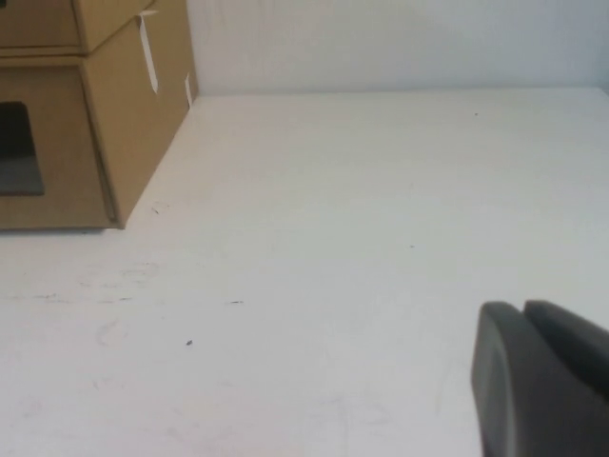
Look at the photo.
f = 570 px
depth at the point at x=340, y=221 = 486 mm
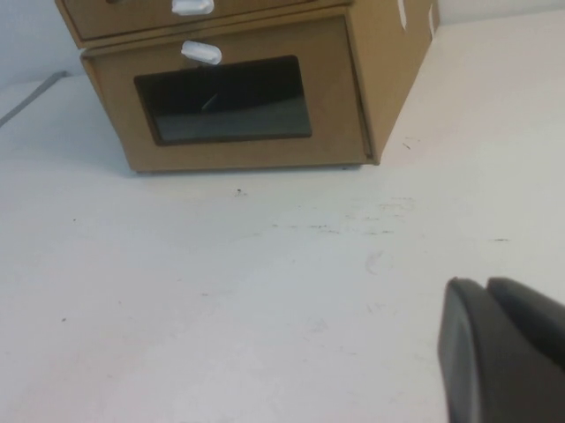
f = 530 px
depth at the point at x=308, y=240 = 425 mm
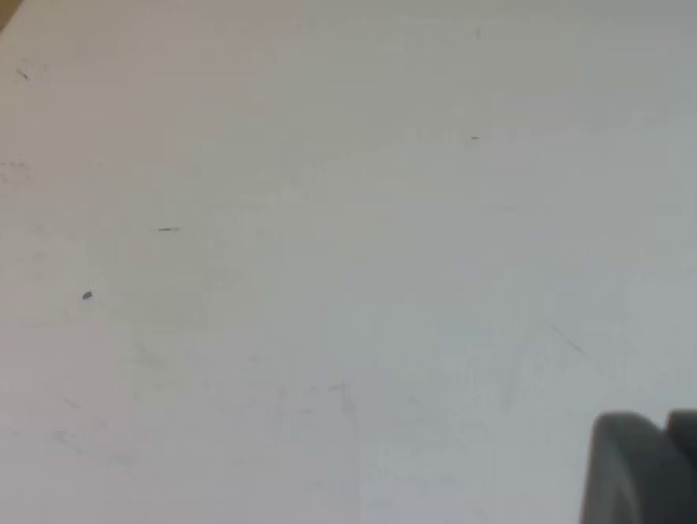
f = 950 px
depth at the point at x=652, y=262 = 362 mm
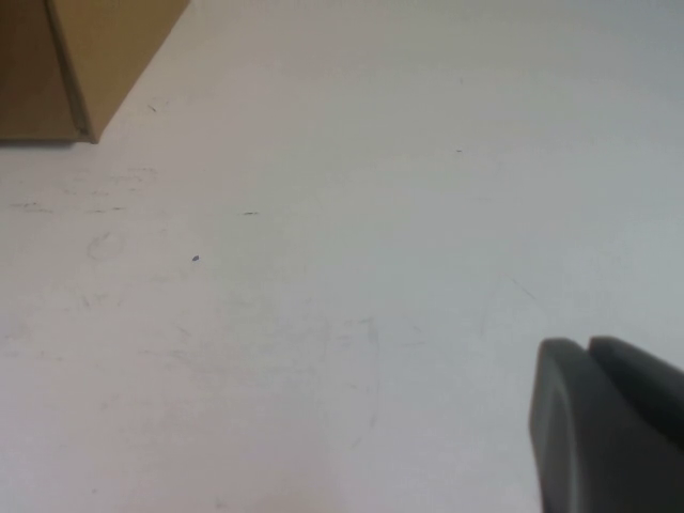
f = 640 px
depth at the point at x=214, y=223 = 370 mm
